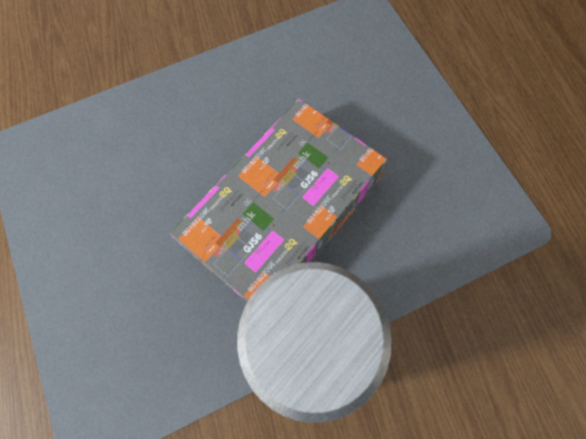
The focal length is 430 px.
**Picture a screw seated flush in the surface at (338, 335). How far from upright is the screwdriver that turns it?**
0 deg

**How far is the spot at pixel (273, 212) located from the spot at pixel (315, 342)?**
0.128 m

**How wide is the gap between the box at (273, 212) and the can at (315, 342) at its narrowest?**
0.006 m

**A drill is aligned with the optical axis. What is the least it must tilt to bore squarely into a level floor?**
19 deg

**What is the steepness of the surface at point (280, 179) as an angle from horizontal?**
0 deg

